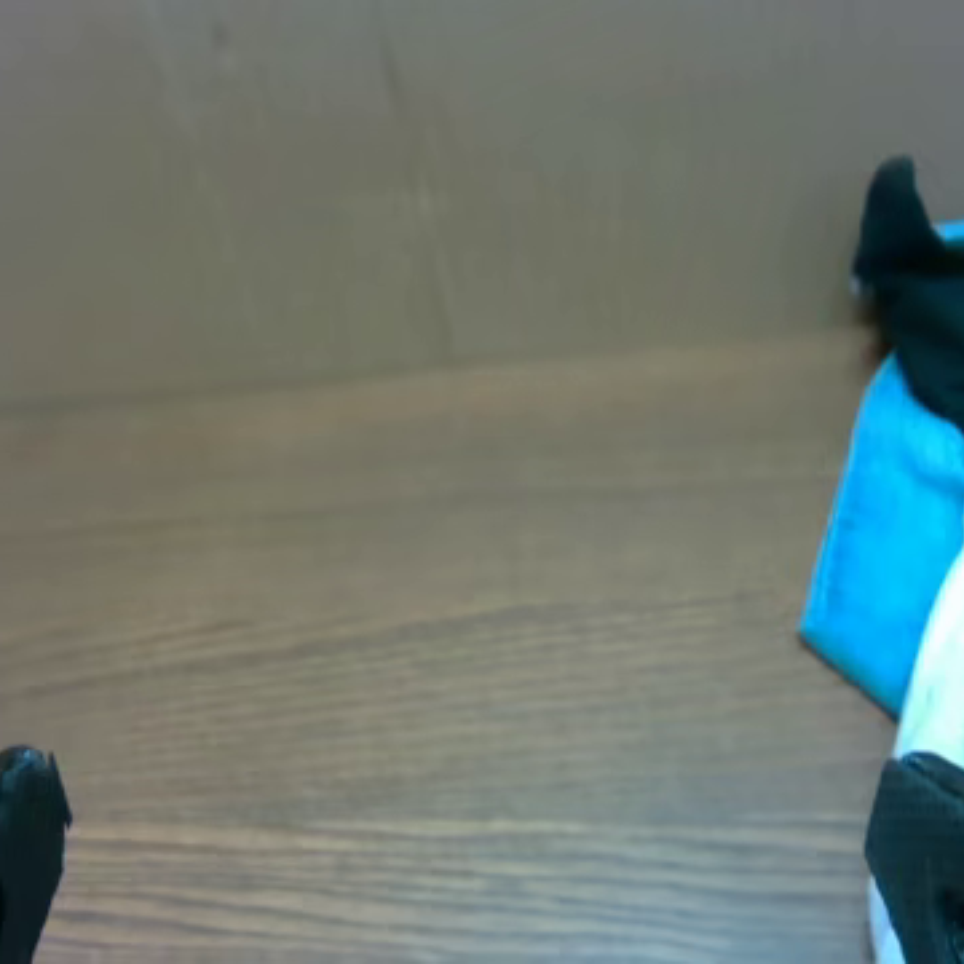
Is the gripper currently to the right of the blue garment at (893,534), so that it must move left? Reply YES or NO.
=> NO
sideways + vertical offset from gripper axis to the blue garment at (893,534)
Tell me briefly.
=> It's 209mm right and 131mm down.
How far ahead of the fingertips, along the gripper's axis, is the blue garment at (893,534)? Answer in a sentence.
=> The along-axis distance from the fingertips to the blue garment at (893,534) works out to 307mm.
